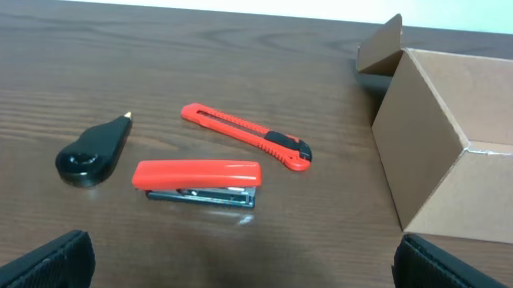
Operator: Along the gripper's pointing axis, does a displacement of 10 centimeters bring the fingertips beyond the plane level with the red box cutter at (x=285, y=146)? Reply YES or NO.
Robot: NO
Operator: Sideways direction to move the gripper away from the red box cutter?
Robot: left
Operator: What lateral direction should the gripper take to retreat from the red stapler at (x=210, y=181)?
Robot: right
